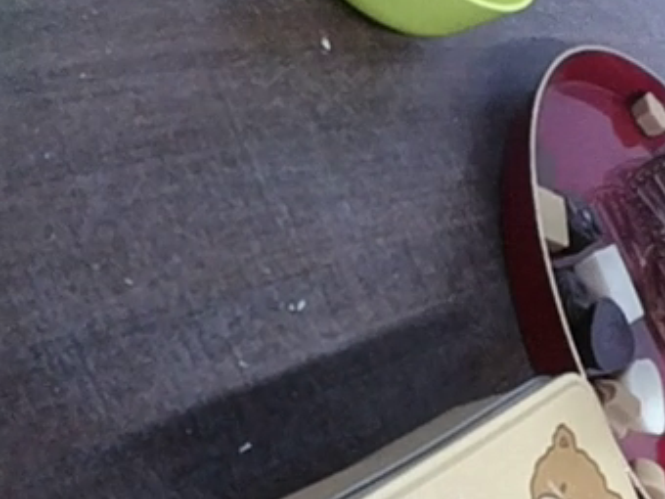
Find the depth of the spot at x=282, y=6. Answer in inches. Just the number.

10.0

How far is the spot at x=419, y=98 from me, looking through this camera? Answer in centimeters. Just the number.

27.7

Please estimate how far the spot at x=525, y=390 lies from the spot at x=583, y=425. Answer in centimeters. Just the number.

2.3

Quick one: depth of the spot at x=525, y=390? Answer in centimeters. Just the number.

17.7

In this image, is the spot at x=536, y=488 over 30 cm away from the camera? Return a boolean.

False

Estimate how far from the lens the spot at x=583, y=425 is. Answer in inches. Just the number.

7.1

